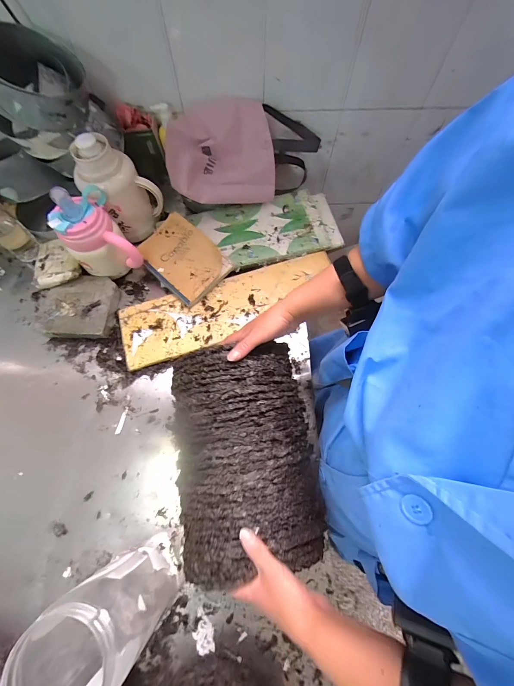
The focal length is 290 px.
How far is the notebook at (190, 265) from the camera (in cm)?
67.0
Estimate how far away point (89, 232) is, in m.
0.55
